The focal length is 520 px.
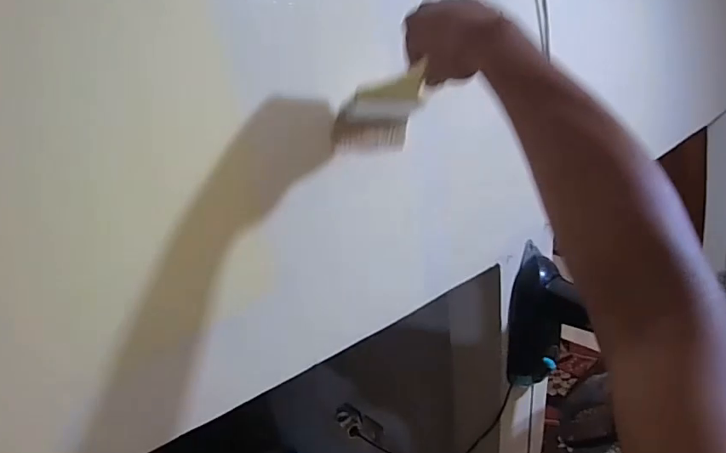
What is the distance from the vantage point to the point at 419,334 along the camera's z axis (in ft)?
3.36

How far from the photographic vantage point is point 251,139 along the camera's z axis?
515mm

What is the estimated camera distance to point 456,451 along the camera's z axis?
1.10 m

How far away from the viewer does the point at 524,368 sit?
889 mm

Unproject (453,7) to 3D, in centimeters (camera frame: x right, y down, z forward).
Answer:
(8.1, -18.8, 41.8)

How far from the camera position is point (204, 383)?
513 millimetres

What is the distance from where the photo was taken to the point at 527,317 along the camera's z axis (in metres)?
0.85

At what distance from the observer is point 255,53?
51.1 cm

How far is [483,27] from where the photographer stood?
1.250ft

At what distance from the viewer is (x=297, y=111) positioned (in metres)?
0.54
